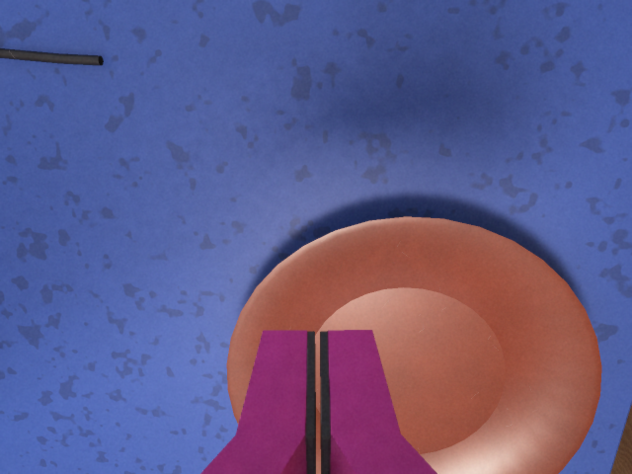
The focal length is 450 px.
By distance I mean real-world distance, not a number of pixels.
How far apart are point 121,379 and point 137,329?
0.112 feet

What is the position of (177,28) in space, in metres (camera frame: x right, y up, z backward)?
(-0.056, 0.084, -0.183)

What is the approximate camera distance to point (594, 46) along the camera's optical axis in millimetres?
170

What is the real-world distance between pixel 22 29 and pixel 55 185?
2.61 inches

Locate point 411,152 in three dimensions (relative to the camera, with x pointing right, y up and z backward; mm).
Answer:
(40, 35, -189)

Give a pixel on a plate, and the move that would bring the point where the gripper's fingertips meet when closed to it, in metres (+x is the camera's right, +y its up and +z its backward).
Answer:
[443,339], offset (0.059, -0.020, -0.119)

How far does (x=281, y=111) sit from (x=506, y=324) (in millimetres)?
136

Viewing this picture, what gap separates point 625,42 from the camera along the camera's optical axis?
0.554 ft

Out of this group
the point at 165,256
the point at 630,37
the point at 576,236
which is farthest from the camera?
the point at 165,256

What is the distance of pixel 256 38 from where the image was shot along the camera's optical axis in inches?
7.13

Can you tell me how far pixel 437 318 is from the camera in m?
0.21

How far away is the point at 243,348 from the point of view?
0.693ft

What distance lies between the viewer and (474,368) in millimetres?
215

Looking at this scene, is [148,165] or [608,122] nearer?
[608,122]

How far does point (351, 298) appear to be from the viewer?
0.21 meters

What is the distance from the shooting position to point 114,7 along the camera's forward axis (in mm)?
183

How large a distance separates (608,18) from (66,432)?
329 mm
